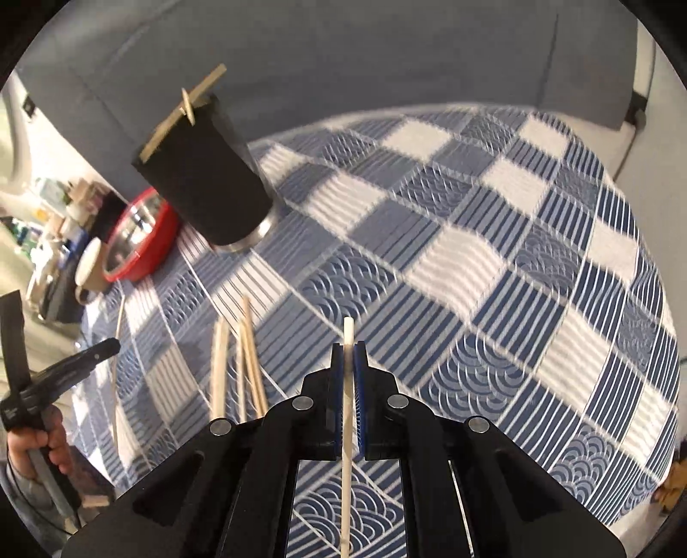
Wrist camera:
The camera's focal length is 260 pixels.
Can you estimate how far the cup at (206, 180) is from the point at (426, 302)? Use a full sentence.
The point at (426, 302) and the cup at (206, 180) sit about 0.230 m from each other.
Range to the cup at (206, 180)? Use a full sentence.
The depth of the cup at (206, 180) is 0.211 m.
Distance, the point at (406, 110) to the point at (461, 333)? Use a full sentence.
Taking depth into account, the point at (406, 110) and the point at (461, 333) are 0.347 m apart.
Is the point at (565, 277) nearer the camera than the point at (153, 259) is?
Yes
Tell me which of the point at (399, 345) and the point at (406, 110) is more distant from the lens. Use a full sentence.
Between the point at (399, 345) and the point at (406, 110), the greater distance from the camera belongs to the point at (406, 110).
